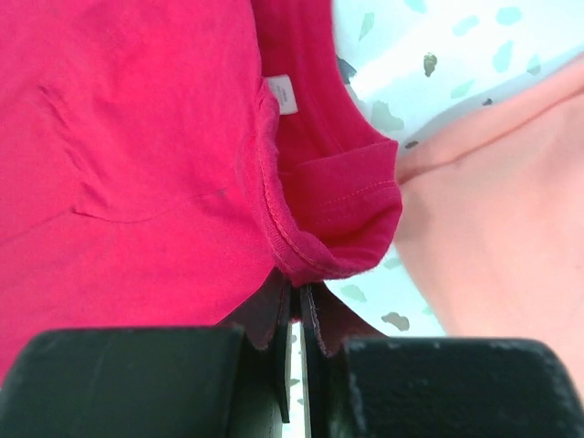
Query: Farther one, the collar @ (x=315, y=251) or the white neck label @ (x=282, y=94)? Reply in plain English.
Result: As for the collar @ (x=315, y=251) and the white neck label @ (x=282, y=94), the farther away is the white neck label.
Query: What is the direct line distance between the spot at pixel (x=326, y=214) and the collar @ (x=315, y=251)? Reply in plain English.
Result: Straight-line distance, the spot at pixel (x=326, y=214) to the collar @ (x=315, y=251): 2.1 inches.
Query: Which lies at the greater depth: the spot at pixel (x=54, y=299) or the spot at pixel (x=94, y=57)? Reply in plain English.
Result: Depth comparison of the spot at pixel (x=54, y=299) and the spot at pixel (x=94, y=57): the farther is the spot at pixel (x=54, y=299).
